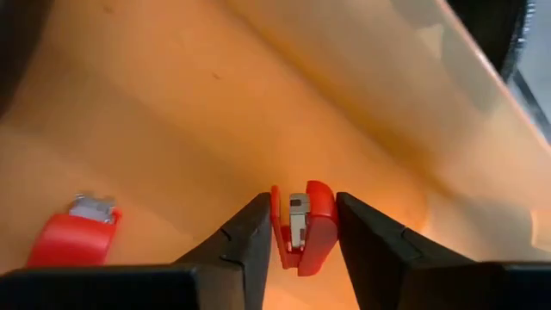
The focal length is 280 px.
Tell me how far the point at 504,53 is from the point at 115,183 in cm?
14.9

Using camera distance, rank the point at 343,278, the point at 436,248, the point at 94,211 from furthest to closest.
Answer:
the point at 343,278 > the point at 94,211 > the point at 436,248

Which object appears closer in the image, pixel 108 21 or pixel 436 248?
pixel 436 248

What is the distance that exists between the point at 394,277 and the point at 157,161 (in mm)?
87

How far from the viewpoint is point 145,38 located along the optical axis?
0.10m

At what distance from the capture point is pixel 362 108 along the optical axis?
0.422 feet

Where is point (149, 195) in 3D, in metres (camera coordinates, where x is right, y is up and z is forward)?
(-0.050, -0.015, 0.105)

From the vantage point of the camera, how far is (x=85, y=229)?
8.3 cm

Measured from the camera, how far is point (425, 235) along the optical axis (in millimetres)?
164

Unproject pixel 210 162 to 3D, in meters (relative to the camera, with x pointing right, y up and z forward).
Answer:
(-0.028, -0.003, 0.112)

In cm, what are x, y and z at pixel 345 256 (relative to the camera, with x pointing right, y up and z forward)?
(2.2, -3.4, 9.4)

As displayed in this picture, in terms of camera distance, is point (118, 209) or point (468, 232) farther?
point (468, 232)

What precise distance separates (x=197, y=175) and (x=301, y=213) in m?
0.04

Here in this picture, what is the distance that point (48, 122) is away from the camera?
0.297 feet

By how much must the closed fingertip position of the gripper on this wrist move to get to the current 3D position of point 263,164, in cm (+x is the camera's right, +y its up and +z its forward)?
(-1.8, 1.5, 1.2)

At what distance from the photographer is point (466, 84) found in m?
0.10

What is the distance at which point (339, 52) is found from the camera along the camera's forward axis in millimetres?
110

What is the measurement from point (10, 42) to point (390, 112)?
0.452ft

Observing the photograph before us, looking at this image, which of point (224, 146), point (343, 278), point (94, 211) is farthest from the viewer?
point (343, 278)

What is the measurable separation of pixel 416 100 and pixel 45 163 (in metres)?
0.14

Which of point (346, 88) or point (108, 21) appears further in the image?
point (346, 88)

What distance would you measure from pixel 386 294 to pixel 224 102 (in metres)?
0.09

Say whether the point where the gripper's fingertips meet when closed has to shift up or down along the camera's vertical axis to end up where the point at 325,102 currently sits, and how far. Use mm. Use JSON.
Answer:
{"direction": "up", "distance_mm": 43}

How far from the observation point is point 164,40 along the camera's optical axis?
0.331ft

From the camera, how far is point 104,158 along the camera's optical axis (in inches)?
3.85

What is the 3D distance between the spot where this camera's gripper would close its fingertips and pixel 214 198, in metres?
0.04

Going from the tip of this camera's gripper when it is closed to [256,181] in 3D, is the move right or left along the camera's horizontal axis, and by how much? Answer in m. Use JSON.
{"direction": "left", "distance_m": 0.021}
